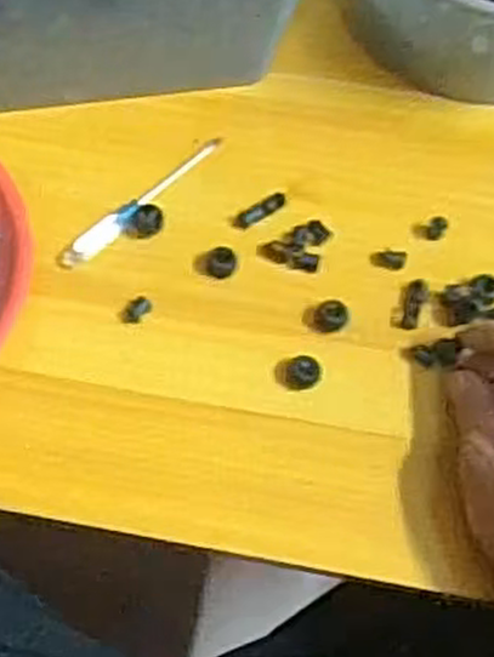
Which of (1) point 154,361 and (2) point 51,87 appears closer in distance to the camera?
(1) point 154,361

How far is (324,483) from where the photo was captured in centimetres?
48.6

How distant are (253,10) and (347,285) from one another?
0.160m

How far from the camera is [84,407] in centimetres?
49.7

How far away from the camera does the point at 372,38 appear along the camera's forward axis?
602 mm

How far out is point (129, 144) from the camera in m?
0.565

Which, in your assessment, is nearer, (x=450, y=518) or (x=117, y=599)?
(x=450, y=518)

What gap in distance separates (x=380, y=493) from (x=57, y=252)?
0.717 feet

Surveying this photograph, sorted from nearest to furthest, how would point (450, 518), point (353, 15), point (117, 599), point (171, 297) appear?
point (450, 518) < point (171, 297) < point (353, 15) < point (117, 599)

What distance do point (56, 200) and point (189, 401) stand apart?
0.144 m

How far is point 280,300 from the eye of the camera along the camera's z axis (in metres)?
0.523

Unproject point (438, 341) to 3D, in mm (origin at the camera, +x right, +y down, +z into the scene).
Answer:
(102, 7, 518)

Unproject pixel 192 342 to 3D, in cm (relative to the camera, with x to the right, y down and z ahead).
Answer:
(-3.0, 0.8, 51.2)

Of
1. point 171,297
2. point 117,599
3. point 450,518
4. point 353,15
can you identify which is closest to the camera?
point 450,518

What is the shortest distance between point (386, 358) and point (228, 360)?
0.277 ft

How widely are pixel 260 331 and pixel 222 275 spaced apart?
0.040 meters

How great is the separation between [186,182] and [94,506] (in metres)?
0.198

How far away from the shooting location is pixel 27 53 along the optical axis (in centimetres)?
55.4

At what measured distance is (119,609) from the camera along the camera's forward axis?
757 mm

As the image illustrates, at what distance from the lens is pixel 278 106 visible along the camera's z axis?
1.933 ft

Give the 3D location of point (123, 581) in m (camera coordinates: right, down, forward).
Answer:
(-0.102, 0.209, 0.764)

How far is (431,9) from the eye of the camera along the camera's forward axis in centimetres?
55.1
